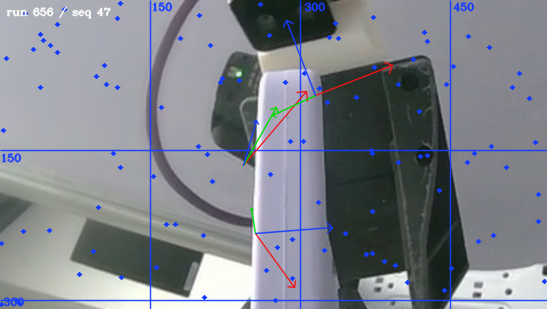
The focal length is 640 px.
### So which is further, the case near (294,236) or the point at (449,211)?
The point at (449,211) is more distant.

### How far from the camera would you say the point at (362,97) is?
29.5cm from the camera.

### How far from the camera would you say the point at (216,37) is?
Maybe 80.3cm.

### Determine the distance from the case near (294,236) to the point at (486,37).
69.8cm

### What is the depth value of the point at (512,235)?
84.8cm from the camera.

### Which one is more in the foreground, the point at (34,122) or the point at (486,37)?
Closer: the point at (486,37)

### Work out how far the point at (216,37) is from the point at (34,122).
Somewhere around 30.1cm.

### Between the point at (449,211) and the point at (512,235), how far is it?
62.2cm

